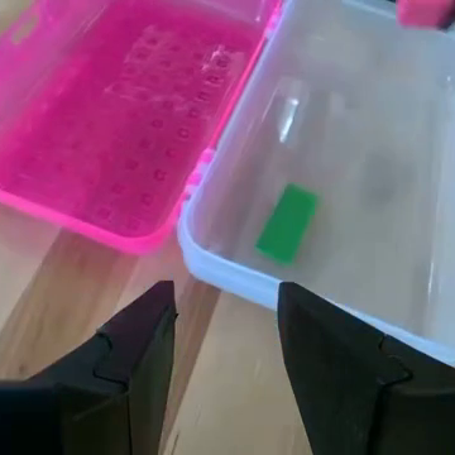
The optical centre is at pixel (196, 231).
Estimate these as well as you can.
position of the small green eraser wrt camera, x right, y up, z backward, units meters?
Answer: (0.045, 0.001, -0.207)
